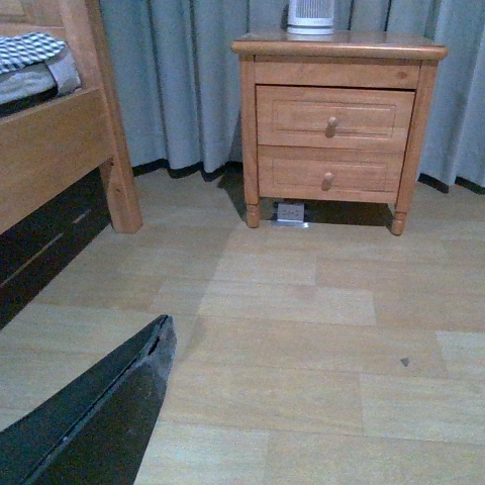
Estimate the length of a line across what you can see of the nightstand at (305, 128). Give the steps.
Physical size ≈ 44.5 cm
Endpoints: (241, 125), (424, 135)
Size in pixels = √((424 − 241)² + (135 − 125)²) = 183 px
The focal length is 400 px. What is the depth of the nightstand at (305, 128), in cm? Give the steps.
Distance from the camera = focal length × physical size / size in pixels = 400 × 44.5 / 183 = 97.3 cm
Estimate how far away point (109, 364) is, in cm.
7.9
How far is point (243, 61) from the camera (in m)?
0.914
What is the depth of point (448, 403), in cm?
68.3
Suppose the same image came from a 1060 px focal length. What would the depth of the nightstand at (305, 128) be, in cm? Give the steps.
Distance from the camera = focal length × physical size / size in pixels = 1060 × 44.5 / 183 = 257.8 cm
